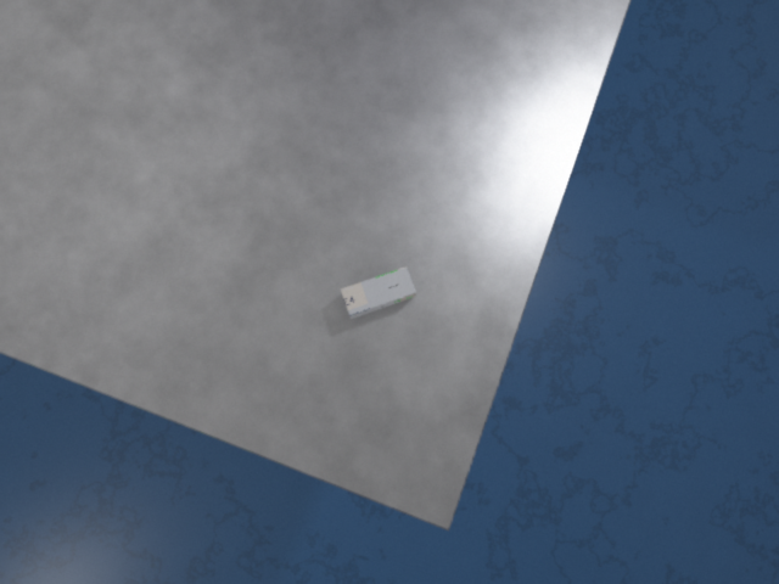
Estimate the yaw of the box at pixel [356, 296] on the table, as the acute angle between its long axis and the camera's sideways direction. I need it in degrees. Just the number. 20
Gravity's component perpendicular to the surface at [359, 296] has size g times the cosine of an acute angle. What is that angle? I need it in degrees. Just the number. 0
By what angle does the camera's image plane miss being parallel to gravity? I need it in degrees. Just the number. 80
